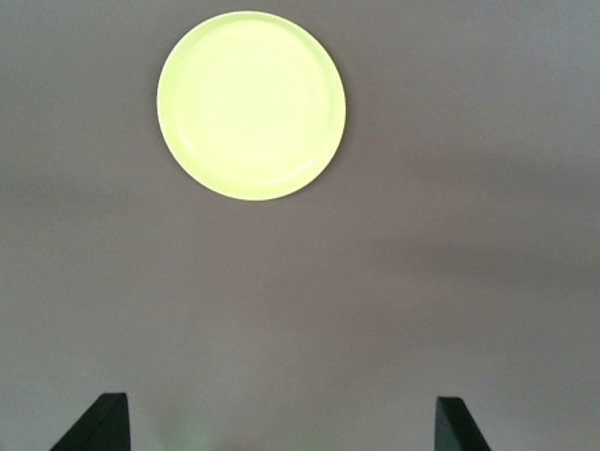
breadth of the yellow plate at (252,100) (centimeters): 19
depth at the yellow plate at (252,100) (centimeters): 53
